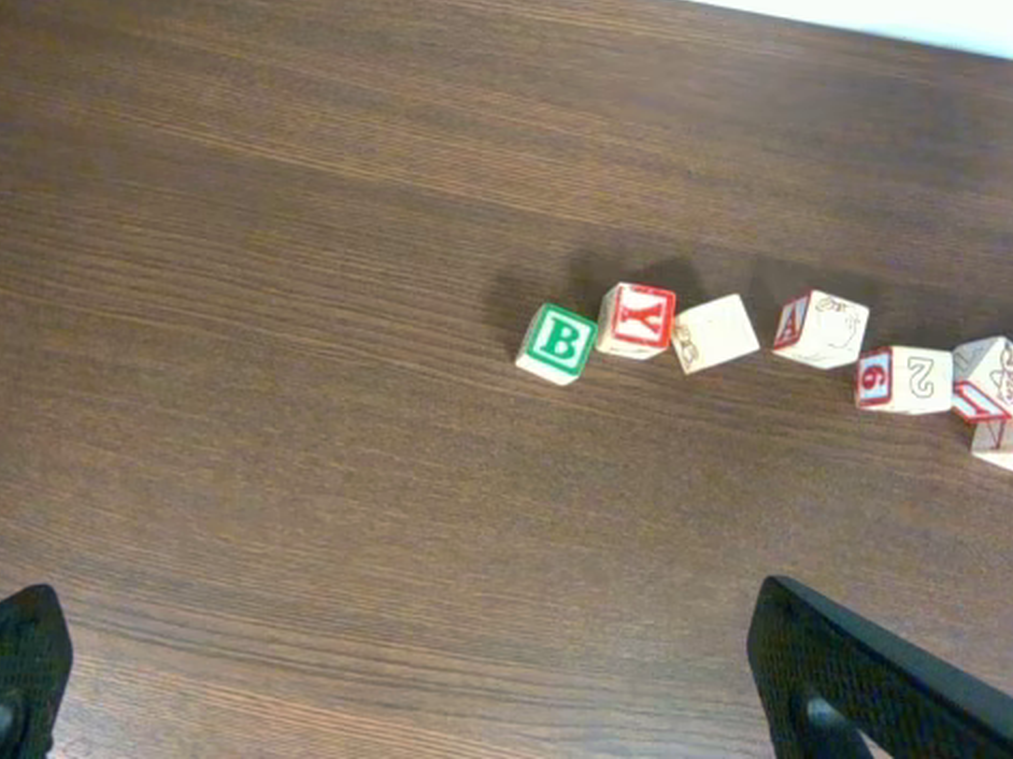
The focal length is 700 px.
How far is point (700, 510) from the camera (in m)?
0.368
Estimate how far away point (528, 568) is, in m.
0.363
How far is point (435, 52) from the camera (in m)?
0.407
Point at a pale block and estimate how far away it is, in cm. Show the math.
Position in the image: (710, 332)
Edge pixels: (676, 346), (749, 320)
Apparent size = sqrt((749 - 676)^2 + (346 - 320)^2) = 77 px
Real size: about 3.7 cm
Distance from the camera = focal length * real size / apparent size = 700 * 3.7 / 77 = 33.6 cm
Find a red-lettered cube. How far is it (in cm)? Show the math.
Position in the image: (639, 306)
Edge pixels: (601, 316), (672, 327)
Apparent size = sqrt((672 - 601)^2 + (327 - 316)^2) = 72 px
Real size: about 3.5 cm
Distance from the camera = focal length * real size / apparent size = 700 * 3.5 / 72 = 34.0 cm
